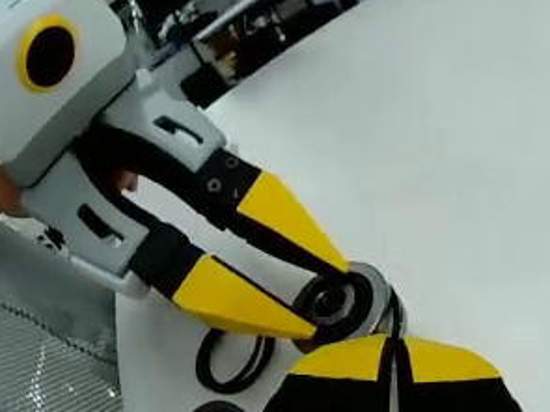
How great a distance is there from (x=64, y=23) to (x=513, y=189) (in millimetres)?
194

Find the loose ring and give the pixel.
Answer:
(239, 362)

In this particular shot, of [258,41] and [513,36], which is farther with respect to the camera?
[258,41]

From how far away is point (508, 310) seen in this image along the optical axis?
11.3 cm

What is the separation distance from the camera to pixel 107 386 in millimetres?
225

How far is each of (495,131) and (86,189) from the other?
0.197 metres

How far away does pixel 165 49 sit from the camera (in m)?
3.056

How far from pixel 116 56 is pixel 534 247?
0.179 meters

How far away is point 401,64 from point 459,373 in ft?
0.941

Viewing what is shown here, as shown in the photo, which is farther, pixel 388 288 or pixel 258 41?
pixel 258 41

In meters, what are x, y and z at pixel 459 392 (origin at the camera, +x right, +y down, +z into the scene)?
(0.036, 0.042, 0.072)

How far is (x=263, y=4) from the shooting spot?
2.061 ft

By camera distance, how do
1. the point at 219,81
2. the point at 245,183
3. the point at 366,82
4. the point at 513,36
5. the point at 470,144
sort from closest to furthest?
the point at 245,183
the point at 470,144
the point at 513,36
the point at 366,82
the point at 219,81

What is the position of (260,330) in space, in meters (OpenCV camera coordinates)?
(-0.007, 0.043, 0.133)

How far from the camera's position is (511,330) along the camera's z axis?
4.23 inches

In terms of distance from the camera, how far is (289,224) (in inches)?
5.72

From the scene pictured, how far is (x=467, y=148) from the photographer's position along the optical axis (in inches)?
7.22

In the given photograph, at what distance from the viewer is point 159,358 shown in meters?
0.214
